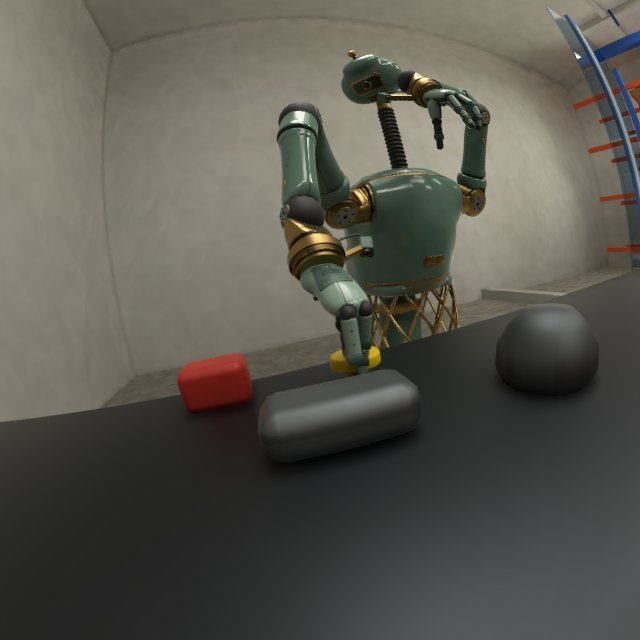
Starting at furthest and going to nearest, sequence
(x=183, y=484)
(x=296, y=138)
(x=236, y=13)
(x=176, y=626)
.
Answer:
(x=236, y=13)
(x=296, y=138)
(x=183, y=484)
(x=176, y=626)

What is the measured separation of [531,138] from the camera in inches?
196.52

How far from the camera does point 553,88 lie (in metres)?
5.081

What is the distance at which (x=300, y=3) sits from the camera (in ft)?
10.455

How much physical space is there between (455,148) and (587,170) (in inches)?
225.97

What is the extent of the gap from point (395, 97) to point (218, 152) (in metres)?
4.253

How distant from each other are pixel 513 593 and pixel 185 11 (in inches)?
252.50

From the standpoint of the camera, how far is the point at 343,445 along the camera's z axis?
0.205 meters

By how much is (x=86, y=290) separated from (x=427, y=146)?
224.88 inches

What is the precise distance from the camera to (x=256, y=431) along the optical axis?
269mm

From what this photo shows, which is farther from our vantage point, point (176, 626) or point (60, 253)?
point (60, 253)

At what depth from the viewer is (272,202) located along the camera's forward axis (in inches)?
160.27

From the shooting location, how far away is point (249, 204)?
4005 mm

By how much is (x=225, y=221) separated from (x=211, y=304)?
120.2cm

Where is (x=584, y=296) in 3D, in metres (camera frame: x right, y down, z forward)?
(0.608, -0.054, 0.498)

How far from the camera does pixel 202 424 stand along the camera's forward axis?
0.974 ft

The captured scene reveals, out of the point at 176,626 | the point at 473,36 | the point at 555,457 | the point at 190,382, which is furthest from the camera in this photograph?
the point at 473,36

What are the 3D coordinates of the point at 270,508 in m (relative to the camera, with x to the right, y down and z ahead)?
(-0.031, 0.120, 0.162)

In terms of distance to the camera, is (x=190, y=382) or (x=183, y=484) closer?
(x=183, y=484)

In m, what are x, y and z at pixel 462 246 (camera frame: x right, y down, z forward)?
(2.544, -1.312, 4.832)

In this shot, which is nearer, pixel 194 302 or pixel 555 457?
pixel 555 457

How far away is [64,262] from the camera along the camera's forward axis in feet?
8.025

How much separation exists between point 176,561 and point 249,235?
4.271 meters
